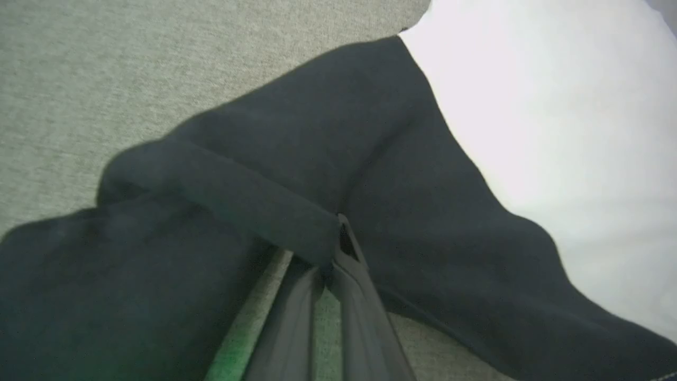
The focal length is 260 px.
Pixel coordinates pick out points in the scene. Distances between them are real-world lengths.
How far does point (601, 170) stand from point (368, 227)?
0.143 meters

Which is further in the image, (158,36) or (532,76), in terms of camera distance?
(532,76)

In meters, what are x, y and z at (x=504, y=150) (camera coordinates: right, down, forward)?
(0.088, -0.019, 0.136)

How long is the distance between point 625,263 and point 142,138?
0.763 feet

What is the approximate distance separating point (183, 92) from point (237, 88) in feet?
0.075

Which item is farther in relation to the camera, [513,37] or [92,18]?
[513,37]

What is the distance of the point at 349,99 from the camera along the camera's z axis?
0.127 metres

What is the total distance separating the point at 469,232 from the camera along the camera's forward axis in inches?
4.67

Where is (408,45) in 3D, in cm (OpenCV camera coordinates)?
(4.2, -8.2, 15.0)

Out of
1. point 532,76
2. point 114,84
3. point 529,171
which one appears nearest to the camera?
point 114,84

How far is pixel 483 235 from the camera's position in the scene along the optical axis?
0.389ft

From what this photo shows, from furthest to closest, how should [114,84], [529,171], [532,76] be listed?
[532,76]
[529,171]
[114,84]

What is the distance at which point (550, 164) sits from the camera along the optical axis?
0.138 meters

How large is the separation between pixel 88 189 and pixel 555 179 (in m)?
0.210

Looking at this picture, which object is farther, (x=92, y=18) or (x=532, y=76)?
(x=532, y=76)

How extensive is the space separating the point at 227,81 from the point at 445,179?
0.370 ft

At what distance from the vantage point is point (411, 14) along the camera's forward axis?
6.99 inches

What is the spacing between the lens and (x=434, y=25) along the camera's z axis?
0.521 feet

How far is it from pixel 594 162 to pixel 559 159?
25 mm

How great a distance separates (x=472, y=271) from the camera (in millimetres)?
118

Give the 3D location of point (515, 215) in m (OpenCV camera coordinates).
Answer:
(0.086, 0.014, 0.124)

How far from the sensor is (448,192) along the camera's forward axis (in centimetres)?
12.5

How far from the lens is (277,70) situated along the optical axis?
0.128m
